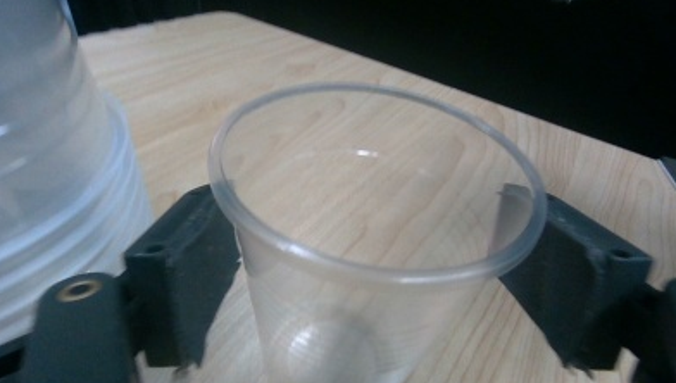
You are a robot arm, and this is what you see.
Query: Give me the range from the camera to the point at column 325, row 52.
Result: 40.3 cm.
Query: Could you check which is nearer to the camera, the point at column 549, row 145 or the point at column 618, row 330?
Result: The point at column 618, row 330.
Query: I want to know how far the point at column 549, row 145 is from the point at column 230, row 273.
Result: 29.5 cm.
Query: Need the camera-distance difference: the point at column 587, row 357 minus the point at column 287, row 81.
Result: -26.2 cm.
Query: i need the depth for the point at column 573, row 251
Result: 7.1 cm.
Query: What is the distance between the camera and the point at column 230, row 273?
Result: 8.9 cm.
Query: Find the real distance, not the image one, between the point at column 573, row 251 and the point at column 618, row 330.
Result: 1.6 cm.
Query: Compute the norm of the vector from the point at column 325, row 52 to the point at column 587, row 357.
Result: 38.3 cm.
